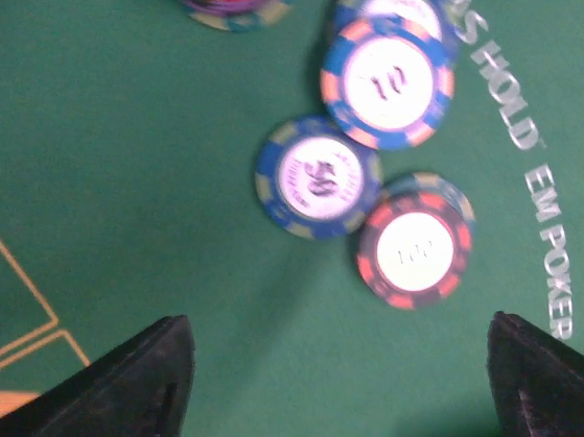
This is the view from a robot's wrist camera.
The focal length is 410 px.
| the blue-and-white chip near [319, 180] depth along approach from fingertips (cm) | 4.8 |
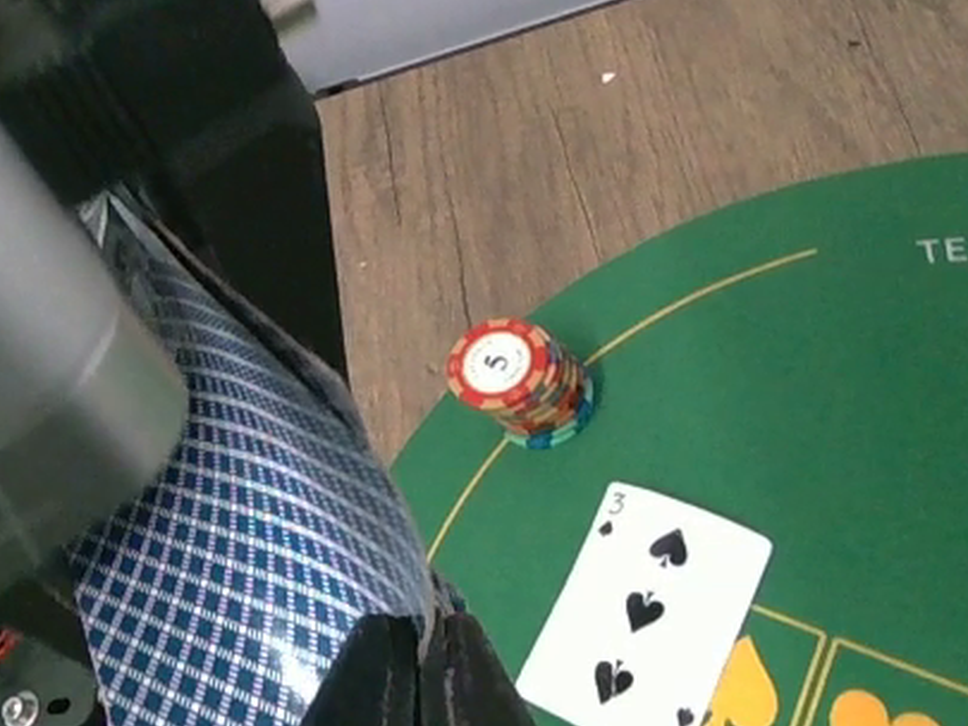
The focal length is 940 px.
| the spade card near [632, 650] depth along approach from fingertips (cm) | 16.9 |
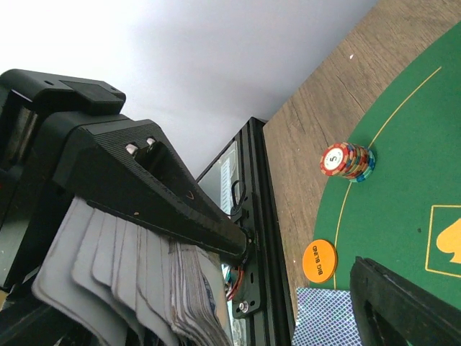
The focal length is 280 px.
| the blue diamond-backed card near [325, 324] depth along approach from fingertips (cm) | 12.1 |
